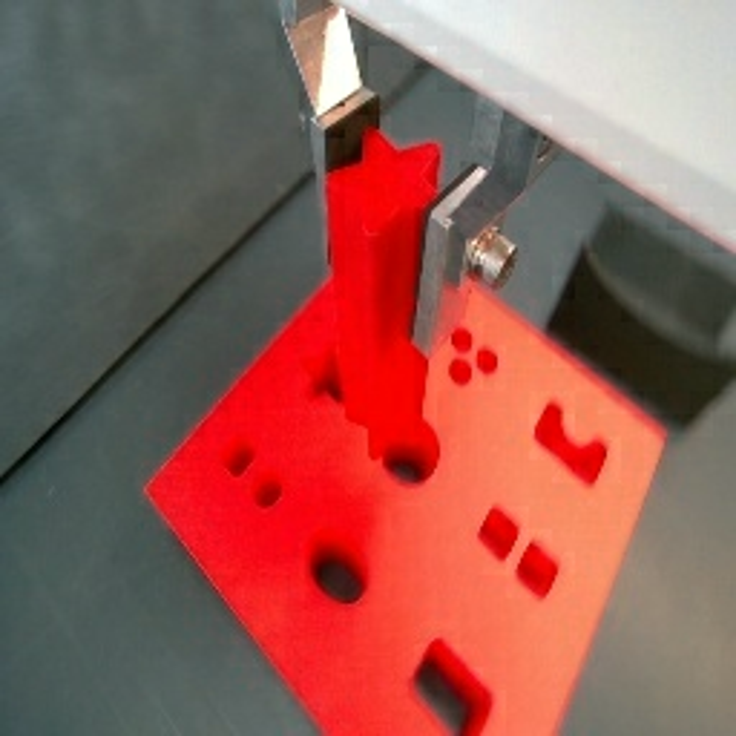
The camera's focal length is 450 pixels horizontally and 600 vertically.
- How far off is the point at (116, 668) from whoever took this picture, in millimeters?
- 266 mm
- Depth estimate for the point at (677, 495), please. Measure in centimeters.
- 32 cm
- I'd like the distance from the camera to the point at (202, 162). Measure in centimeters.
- 38 cm
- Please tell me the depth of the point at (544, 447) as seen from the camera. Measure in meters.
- 0.30 m
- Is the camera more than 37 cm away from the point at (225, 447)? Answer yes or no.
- no
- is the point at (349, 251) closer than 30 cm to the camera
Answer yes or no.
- yes
